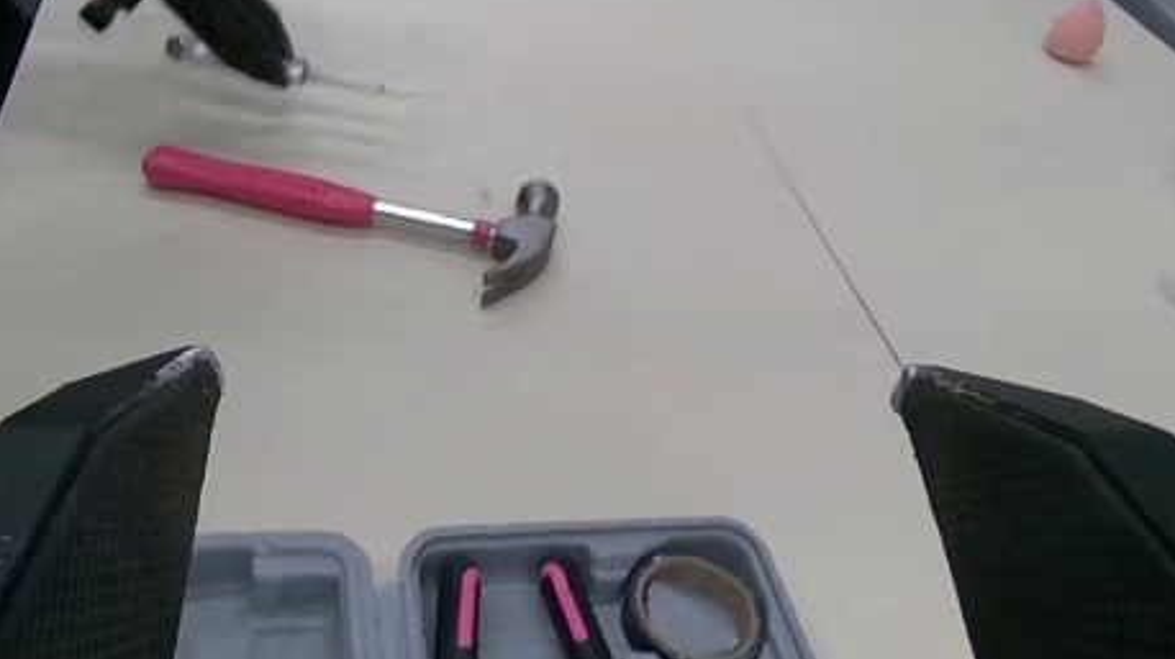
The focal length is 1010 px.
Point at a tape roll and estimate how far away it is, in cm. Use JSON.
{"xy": [688, 573], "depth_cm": 31.6}
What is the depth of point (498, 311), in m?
0.41
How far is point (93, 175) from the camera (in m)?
0.44
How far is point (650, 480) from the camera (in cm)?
36.1
